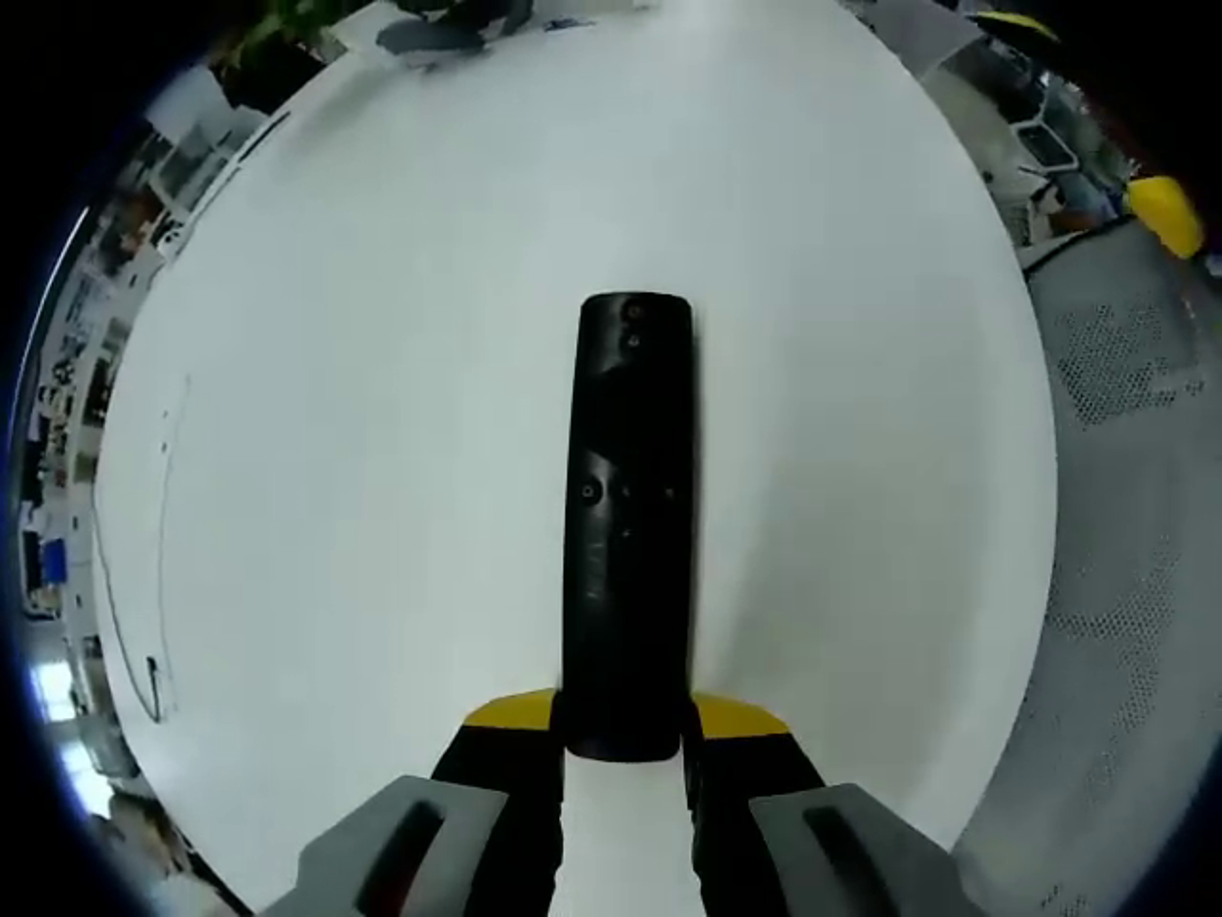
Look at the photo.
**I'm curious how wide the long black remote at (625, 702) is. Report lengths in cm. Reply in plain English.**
The real width of the long black remote at (625, 702) is roughly 3.7 cm.

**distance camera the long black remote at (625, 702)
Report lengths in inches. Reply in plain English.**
The distance from the camera to the long black remote at (625, 702) is 4.1 in.

